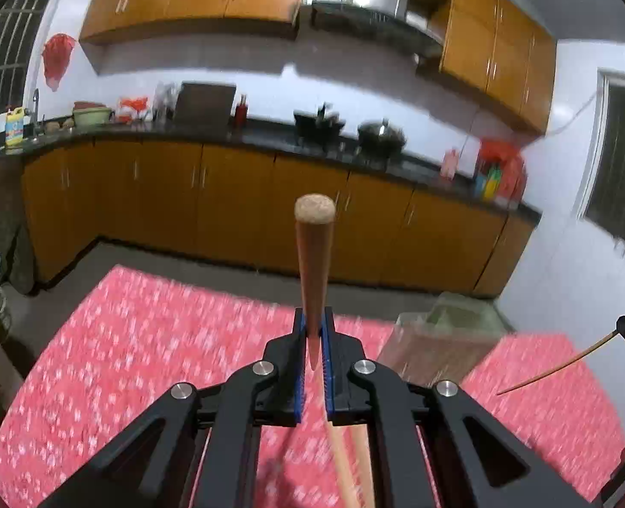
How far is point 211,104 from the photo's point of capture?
1484mm

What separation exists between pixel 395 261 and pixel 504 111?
1.471m

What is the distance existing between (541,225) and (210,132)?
2.322 meters

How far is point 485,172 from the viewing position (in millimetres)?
1741

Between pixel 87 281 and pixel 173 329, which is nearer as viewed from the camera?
pixel 173 329

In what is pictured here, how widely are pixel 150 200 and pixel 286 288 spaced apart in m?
0.939

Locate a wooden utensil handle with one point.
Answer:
[314,263]

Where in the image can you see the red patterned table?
[143, 357]

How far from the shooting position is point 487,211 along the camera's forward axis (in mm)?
1422

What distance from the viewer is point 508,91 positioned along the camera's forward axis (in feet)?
3.906

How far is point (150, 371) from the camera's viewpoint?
25.9 cm

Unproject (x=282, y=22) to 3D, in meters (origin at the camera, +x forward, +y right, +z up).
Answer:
(1.042, -0.171, 1.285)

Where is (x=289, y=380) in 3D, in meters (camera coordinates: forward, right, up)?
(0.072, -0.007, -0.037)

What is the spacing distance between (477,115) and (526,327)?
169.5cm

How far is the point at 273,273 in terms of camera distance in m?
1.598

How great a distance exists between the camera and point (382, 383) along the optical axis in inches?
2.60

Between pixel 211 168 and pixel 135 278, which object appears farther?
pixel 211 168

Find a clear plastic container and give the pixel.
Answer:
(439, 340)

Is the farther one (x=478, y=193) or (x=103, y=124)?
(x=478, y=193)

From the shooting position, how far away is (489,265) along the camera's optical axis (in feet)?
5.318
